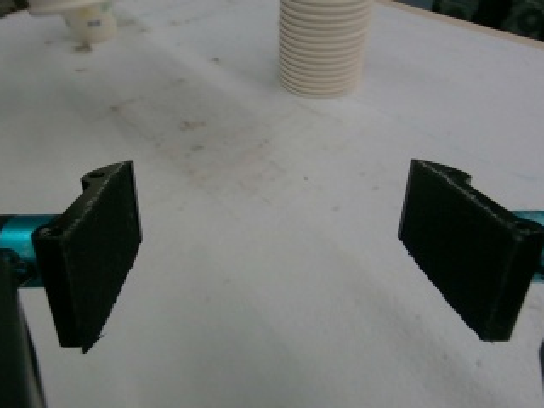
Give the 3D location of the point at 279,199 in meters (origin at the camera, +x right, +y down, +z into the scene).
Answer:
(0.004, -0.003, 0.233)

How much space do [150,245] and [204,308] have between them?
0.052 m

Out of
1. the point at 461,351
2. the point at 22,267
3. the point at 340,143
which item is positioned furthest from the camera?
the point at 340,143

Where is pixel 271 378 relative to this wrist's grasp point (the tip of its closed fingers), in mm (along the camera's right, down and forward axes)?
(0, 69, 47)

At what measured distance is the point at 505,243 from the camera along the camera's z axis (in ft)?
0.251

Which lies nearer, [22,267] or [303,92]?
[22,267]

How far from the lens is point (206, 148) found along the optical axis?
0.881 ft

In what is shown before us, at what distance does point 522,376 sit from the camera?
0.164 meters

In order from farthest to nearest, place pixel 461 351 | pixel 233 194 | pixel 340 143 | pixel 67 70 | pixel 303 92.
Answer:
pixel 67 70, pixel 303 92, pixel 340 143, pixel 233 194, pixel 461 351

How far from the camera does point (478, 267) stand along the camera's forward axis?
8.5cm

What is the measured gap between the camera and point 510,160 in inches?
10.33

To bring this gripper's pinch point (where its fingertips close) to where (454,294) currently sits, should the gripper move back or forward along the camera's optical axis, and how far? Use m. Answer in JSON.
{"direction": "back", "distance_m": 0.020}

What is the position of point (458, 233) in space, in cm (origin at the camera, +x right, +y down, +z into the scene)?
(4.4, 0.7, 9.1)

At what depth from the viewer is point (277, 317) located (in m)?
0.179

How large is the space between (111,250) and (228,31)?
39.2cm

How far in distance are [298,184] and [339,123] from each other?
0.078 meters

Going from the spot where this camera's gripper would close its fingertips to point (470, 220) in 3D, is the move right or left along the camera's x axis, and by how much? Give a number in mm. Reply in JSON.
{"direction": "right", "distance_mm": 45}

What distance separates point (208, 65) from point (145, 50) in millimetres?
83

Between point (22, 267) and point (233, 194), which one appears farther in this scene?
point (233, 194)

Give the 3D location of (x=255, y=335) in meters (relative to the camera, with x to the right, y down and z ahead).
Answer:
(-0.008, 0.061, 0.172)

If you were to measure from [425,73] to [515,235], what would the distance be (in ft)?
1.027

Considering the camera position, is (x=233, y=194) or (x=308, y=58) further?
(x=308, y=58)

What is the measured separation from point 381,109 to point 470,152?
0.074 metres

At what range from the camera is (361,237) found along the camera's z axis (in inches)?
8.41

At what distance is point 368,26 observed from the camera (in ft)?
0.976

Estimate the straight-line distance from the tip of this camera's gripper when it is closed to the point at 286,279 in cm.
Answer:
8.8

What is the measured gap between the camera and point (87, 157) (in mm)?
261
